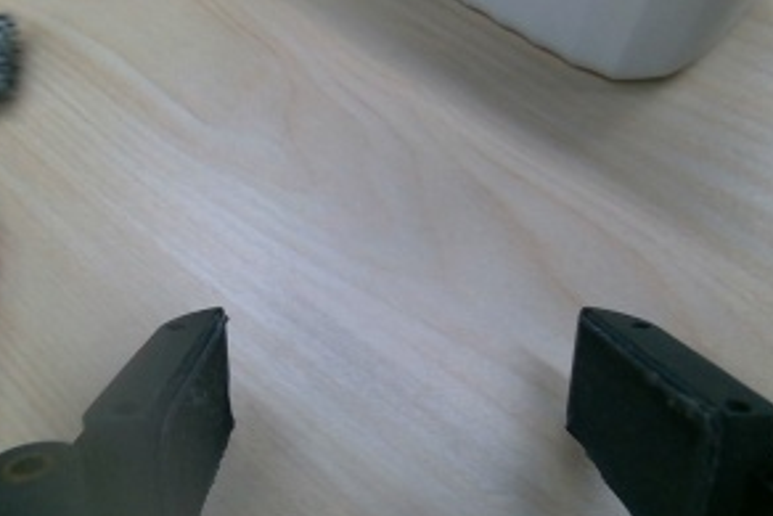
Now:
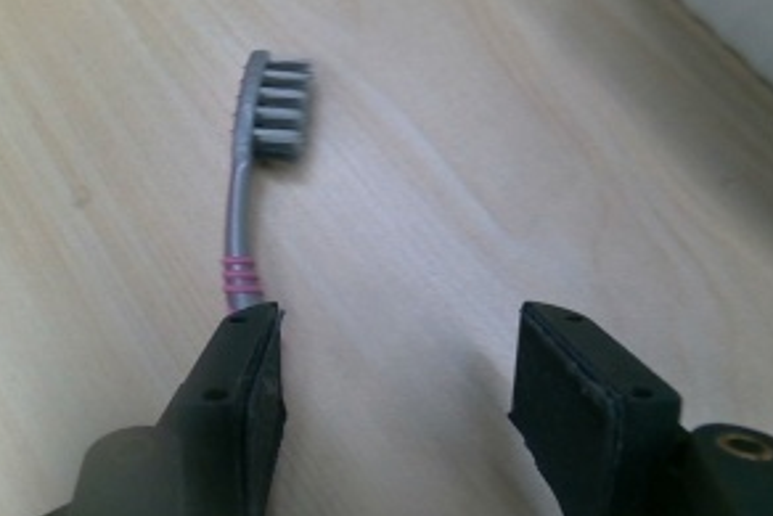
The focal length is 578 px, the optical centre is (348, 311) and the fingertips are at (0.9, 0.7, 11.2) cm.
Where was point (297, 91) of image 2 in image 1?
out of view
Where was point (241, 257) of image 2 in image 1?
out of view
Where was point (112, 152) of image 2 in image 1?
out of view
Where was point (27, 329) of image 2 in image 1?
out of view
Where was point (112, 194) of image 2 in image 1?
out of view
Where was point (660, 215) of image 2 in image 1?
[343, 86]
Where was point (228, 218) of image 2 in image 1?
out of view
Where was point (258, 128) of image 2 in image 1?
out of view
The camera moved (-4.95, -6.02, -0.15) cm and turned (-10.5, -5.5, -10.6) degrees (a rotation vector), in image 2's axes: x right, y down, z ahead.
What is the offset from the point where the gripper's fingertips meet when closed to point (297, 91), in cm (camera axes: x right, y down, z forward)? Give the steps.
In image 1: out of view, so can't triangulate
Depth ≈ 14.3 cm
Right of the camera = (x - centre x) · depth / focal length = (297 - 348) · 14.3 / 578 = -1.3 cm
Down from the camera = (y - centre y) · depth / focal length = (91 - 311) · 14.3 / 578 = -5.4 cm
From the fingertips = (right, down, depth) - fingertips = (-1.3, -5.4, 14.3) - (0.9, 0.7, 11.2) = (-2.2, -6.1, 3.1) cm
Between the fingers? no
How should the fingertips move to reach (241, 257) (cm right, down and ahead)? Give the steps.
In image 1: out of view, so can't triangulate
Depth ≈ 13.7 cm
Right of the camera = (x - centre x) · depth / focal length = (241 - 348) · 13.7 / 578 = -2.5 cm
Down from the camera = (y - centre y) · depth / focal length = (257 - 311) · 13.7 / 578 = -1.3 cm
From the fingertips = (right, down, depth) - fingertips = (-2.5, -1.3, 13.7) - (0.9, 0.7, 11.2) = (-3.4, -2.0, 2.5) cm
Between the fingers? no
